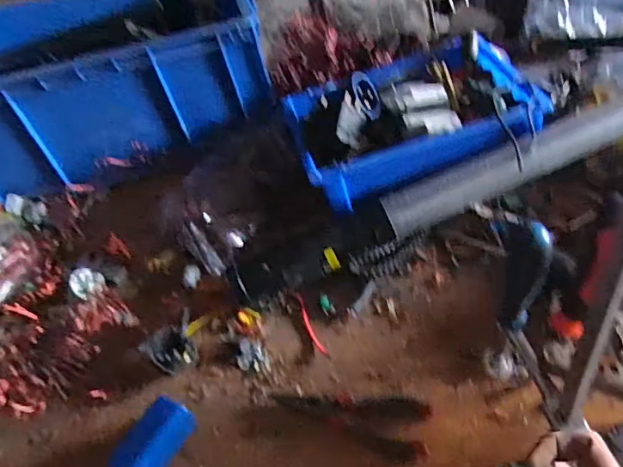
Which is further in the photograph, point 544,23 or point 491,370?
point 544,23

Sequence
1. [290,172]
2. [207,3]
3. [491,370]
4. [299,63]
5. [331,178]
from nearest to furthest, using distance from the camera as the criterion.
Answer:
[491,370]
[331,178]
[290,172]
[299,63]
[207,3]

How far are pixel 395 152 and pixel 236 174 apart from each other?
0.708 ft

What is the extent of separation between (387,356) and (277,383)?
113 millimetres

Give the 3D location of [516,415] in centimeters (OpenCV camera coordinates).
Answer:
(18.4, 16.3, 43.6)

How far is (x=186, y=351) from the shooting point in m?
0.550

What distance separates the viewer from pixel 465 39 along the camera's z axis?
70.1cm

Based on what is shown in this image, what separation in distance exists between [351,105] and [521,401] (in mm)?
381

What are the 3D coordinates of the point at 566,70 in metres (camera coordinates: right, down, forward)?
(0.365, -0.233, 0.667)

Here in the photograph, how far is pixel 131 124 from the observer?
2.498 feet

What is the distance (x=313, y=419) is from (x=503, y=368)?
7.24 inches

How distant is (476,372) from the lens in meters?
0.473

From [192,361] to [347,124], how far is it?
1.035 ft

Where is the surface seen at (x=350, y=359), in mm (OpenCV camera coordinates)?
(42, 127, 516)

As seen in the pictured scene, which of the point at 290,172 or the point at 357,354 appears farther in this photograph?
the point at 290,172

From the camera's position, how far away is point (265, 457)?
1.530ft

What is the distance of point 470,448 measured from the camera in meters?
0.426

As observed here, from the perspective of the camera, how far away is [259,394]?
0.514 metres

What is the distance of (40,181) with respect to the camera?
0.805 metres

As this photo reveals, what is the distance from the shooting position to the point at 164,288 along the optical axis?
0.636m

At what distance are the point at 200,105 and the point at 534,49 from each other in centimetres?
53.8

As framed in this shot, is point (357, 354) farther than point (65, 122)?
No

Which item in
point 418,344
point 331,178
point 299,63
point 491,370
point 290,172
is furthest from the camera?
point 299,63
